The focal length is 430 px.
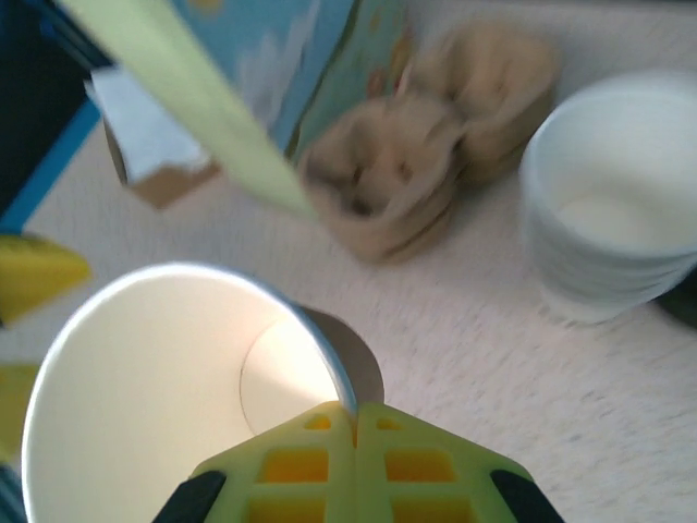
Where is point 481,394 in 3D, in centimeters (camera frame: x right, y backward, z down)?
(10.3, -33.2, 10.1)

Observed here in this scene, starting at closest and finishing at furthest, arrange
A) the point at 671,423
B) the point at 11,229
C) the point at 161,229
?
the point at 671,423 → the point at 161,229 → the point at 11,229

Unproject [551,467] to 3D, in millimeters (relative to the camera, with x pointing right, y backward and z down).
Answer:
(143, -300, 143)

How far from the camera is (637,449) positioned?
28.8 cm

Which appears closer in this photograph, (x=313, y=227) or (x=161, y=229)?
(x=313, y=227)

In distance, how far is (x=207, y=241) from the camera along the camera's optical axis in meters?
0.479

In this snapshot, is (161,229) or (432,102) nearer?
(432,102)

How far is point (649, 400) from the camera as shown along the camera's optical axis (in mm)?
296

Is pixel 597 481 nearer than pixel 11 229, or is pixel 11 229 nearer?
pixel 597 481

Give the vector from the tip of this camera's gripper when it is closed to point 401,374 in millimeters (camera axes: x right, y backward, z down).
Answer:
(42, -265, 56)

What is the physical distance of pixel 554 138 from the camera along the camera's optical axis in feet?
0.657

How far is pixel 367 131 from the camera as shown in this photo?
0.346 m

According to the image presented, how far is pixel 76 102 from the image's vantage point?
67.3 cm

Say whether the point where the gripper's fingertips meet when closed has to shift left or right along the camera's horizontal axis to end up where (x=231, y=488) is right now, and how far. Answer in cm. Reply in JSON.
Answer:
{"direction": "left", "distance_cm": 1.8}

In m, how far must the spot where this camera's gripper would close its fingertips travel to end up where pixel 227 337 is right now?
0.072

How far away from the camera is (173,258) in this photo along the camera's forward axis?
0.486 metres

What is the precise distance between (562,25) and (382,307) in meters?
0.346

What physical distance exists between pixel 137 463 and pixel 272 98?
246mm

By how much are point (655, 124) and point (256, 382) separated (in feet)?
0.669

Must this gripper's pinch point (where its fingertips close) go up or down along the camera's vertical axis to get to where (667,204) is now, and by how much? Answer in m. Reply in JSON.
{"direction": "up", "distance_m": 0.062}

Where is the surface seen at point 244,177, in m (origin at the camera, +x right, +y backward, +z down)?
(-0.102, -0.413, -0.086)

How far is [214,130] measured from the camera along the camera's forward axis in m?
0.343

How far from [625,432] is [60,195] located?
708 mm

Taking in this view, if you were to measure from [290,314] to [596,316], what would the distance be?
0.831 ft

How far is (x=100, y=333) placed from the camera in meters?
0.108

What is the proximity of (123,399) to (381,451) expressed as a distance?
0.090 m

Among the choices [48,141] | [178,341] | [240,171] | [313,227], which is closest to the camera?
[178,341]
